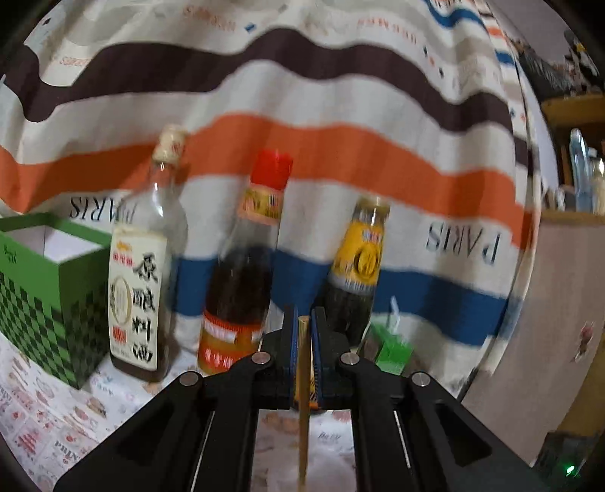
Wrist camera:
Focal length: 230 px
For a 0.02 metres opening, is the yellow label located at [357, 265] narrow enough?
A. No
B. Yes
A
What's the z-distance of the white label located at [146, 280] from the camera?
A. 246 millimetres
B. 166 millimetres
B
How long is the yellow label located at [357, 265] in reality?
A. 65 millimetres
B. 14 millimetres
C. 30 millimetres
A
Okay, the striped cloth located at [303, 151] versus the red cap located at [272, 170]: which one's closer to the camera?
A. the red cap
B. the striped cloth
A
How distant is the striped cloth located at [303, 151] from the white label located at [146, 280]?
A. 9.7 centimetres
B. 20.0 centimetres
B
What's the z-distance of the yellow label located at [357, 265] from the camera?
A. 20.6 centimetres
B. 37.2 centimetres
A
